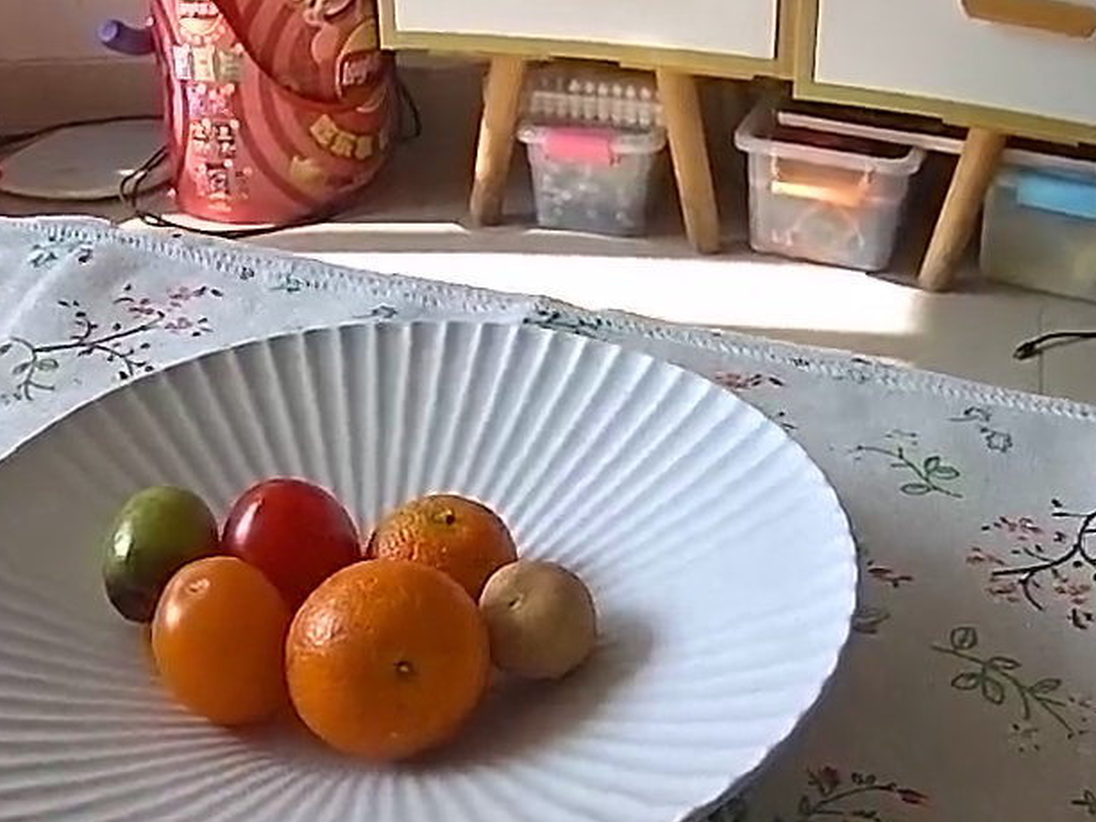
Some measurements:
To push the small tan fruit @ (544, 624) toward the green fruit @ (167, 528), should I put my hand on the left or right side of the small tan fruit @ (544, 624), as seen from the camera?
right

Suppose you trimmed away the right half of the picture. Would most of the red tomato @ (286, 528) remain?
yes

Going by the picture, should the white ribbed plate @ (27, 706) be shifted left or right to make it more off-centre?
left

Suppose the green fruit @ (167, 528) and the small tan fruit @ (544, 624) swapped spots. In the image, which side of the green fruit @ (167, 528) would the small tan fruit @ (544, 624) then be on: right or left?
left

